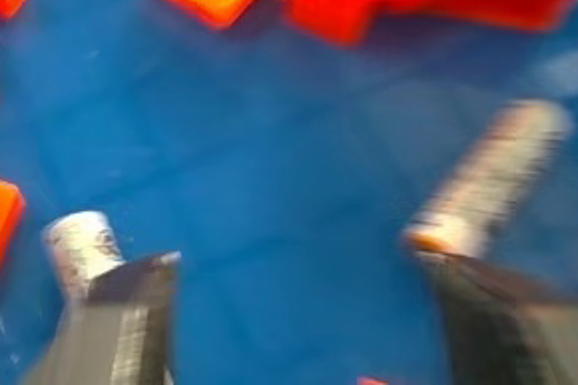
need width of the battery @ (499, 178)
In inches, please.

The battery @ (499, 178): about 0.6 in.

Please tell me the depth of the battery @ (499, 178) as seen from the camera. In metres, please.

About 0.171 m from the camera.

